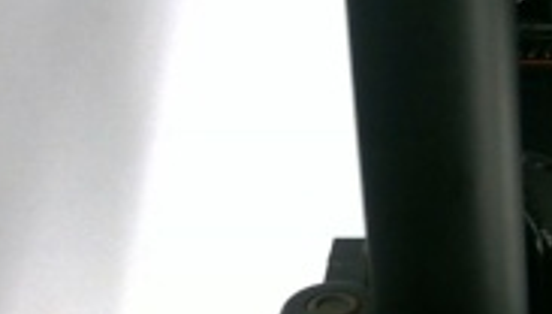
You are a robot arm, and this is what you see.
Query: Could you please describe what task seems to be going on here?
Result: The task isn't clear from this close, overexposed view.
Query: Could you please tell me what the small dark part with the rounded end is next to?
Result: The tall black upright piece
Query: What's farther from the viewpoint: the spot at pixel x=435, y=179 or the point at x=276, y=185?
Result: the point at x=276, y=185
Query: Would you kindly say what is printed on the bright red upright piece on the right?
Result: That upright piece is black, with no visible print
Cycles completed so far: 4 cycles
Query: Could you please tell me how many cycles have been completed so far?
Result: 4 cycles
